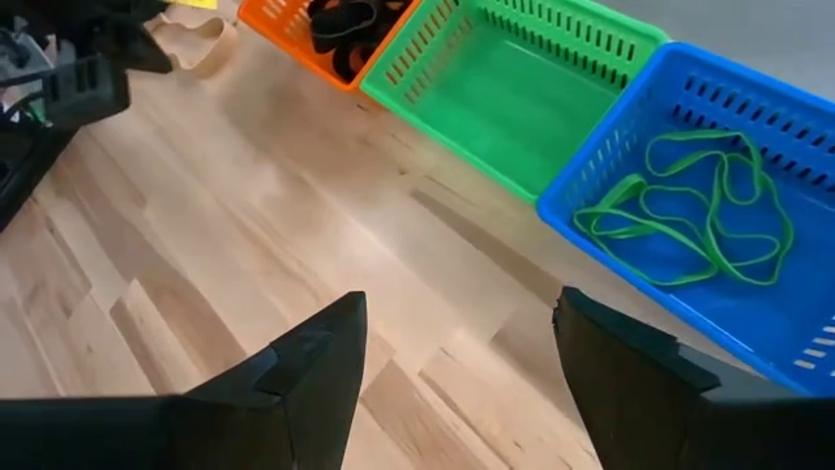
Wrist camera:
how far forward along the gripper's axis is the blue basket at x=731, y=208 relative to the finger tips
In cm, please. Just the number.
13.1
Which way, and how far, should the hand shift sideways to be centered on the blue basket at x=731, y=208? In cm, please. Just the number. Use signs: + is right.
16.0
